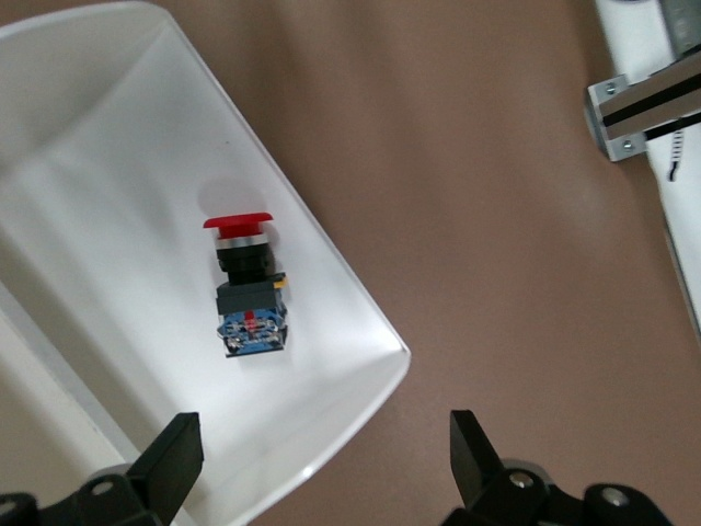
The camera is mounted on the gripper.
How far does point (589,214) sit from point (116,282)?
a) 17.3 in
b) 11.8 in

a

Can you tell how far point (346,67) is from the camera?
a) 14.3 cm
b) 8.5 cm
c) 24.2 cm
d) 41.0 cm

d

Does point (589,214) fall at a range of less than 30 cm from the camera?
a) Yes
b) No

b

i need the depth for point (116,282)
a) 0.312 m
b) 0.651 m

a

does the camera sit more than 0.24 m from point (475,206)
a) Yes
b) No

a

